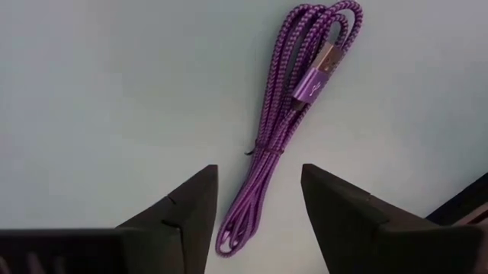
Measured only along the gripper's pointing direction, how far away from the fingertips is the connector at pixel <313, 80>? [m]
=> 0.024 m
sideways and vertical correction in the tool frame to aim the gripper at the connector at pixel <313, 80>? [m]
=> 0.023 m right; 0.039 m up
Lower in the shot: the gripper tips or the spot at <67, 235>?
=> the spot at <67, 235>
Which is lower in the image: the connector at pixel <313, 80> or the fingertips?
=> the fingertips
